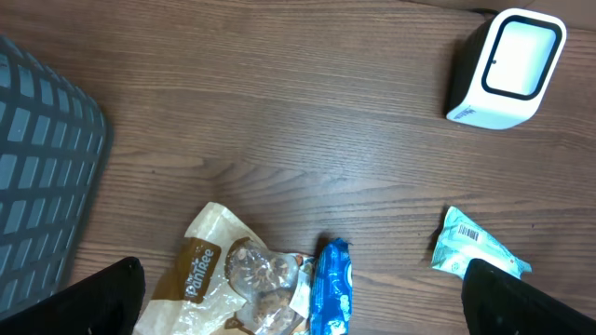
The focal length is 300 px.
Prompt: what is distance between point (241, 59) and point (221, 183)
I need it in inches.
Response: 6.6

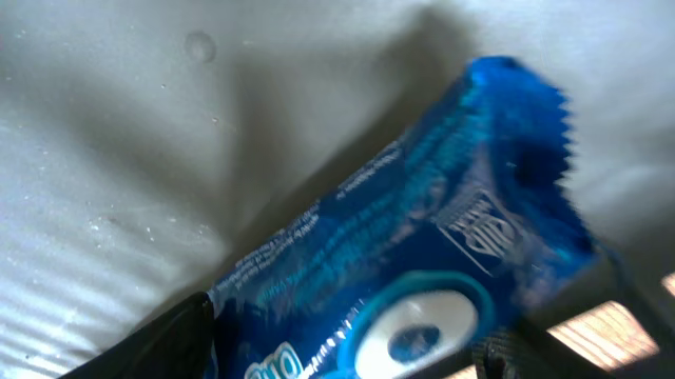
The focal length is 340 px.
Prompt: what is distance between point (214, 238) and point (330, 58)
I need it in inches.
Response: 2.7

